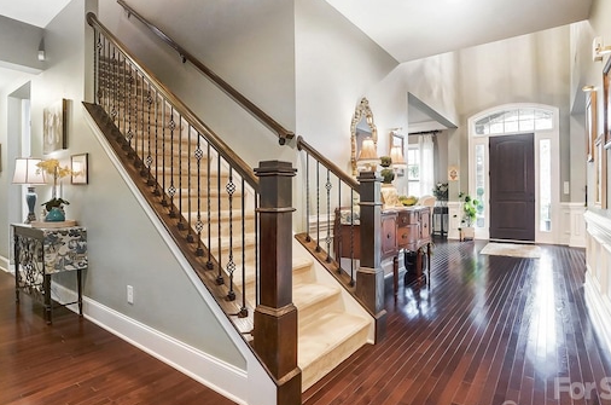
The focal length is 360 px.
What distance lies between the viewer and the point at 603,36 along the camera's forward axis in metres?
2.93

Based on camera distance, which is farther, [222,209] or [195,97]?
[195,97]

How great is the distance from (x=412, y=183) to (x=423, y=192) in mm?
361

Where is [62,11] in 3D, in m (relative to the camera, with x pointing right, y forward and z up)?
(-2.49, 3.56, 1.95)

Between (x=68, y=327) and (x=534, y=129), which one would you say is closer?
(x=68, y=327)

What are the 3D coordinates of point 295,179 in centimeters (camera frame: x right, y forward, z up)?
(-10, 324, 21)

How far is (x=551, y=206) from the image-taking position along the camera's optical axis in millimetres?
7563

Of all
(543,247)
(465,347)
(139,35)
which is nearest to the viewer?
(465,347)

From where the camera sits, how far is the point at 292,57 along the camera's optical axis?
10.3 feet

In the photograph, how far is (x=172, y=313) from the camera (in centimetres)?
238

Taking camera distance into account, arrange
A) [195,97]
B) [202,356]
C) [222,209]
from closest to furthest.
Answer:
[202,356], [222,209], [195,97]

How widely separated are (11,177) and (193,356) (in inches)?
180

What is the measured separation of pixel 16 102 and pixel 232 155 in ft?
16.1

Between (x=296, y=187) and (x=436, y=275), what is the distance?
2733 millimetres

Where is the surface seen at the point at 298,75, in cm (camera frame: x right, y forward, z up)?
(-6, 317, 112)

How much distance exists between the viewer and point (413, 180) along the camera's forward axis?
30.8ft

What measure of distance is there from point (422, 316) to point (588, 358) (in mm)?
1173

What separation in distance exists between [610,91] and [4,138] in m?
6.92

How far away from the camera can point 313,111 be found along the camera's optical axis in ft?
11.1

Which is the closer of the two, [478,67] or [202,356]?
[202,356]

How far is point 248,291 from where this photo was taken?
245 centimetres

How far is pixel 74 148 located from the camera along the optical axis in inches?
134

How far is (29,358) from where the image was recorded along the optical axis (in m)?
2.43
